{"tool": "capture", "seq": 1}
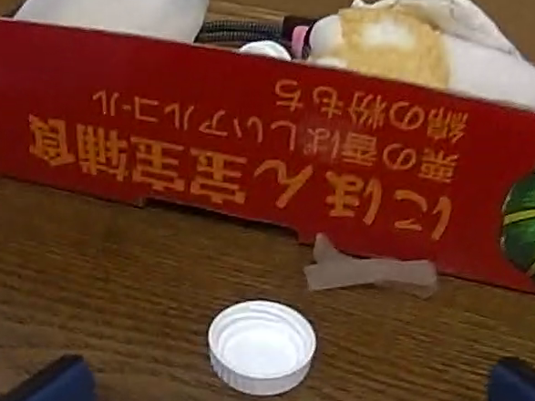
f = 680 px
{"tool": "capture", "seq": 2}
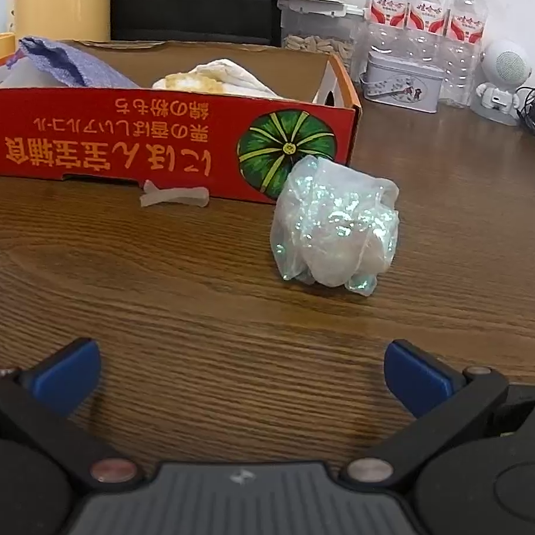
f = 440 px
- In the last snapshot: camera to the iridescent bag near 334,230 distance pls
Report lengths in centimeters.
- 18.2 cm
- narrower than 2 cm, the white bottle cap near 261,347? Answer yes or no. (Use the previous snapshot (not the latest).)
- No
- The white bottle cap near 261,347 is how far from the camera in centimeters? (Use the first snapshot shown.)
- 18.8 cm
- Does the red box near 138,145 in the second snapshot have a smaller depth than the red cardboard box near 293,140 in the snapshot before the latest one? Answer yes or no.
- No
